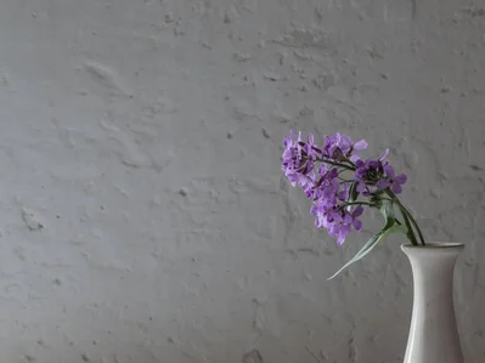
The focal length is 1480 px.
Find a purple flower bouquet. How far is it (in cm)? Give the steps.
Pixel: (348, 188)
Edges: (285, 140), (423, 244)
Size in pixels = √((423 − 285)² + (244 − 140)²) = 173 px
Actual size ≈ 15.9 cm
Depth = focal length × actual size ÷ size in pixels = 1480 × 15.9 ÷ 173 = 136.0 cm
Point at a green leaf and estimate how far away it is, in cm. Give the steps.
Pixel: (372, 242)
Edges: (330, 279), (398, 221)
Size in pixels = √((398 − 330)² + (279 − 221)²) = 89 px
Actual size ≈ 8.3 cm
Depth = focal length × actual size ÷ size in pixels = 1480 × 8.3 ÷ 89 = 138.0 cm
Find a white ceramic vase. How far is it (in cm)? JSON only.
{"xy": [433, 345], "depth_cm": 137.2}
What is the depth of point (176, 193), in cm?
165.9
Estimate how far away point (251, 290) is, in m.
1.664
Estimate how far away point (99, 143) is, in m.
1.655
